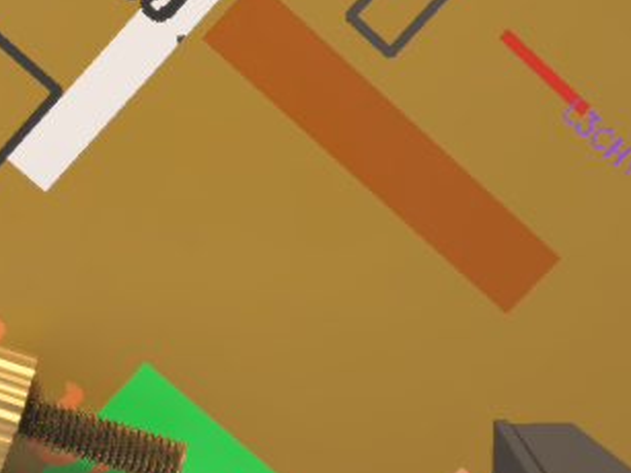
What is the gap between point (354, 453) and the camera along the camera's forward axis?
0.216 meters

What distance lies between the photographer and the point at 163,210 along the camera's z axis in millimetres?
202

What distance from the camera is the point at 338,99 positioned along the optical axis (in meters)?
0.201

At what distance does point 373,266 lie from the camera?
20.9cm

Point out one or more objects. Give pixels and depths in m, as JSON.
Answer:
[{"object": "bolt", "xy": [58, 426], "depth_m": 0.194}]

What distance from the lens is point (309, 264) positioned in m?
0.207

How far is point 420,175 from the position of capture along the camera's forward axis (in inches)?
8.11

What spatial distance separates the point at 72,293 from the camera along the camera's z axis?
203mm

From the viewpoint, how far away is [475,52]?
20.2 centimetres
